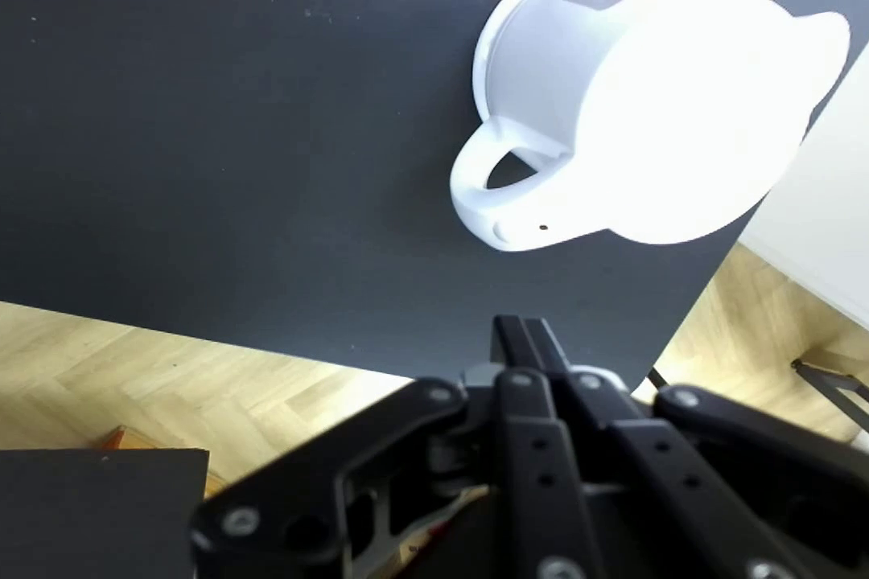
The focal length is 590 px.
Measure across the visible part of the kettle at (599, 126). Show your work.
Actual span ≈ 18.9 cm
Edges: (479, 126), (807, 126)
Span in pixels = 807 − 479 = 328 px
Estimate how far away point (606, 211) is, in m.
0.30
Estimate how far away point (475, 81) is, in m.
0.42
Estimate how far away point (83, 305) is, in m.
0.47
